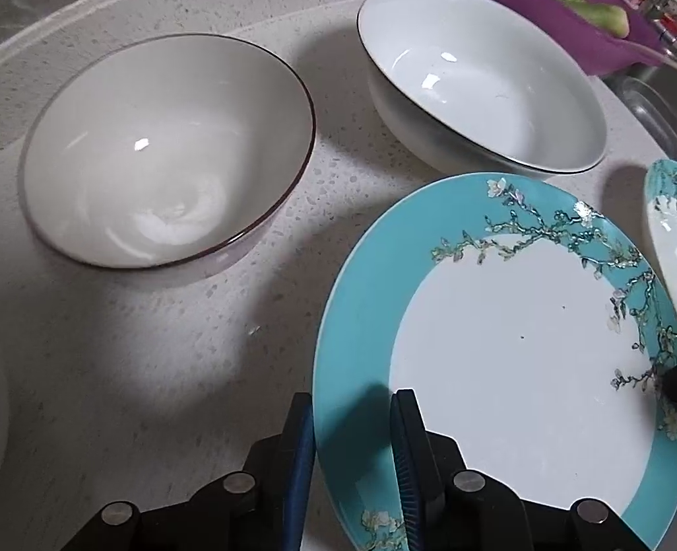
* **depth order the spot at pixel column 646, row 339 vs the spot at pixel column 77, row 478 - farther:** spot at pixel column 646, row 339
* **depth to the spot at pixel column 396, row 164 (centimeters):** 21.8
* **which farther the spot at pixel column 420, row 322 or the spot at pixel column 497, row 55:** spot at pixel column 497, row 55
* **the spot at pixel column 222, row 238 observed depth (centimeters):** 16.3
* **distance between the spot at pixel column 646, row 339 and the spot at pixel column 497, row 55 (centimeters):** 21.8
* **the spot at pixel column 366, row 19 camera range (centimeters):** 19.9
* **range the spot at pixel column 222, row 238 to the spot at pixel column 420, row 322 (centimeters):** 8.6
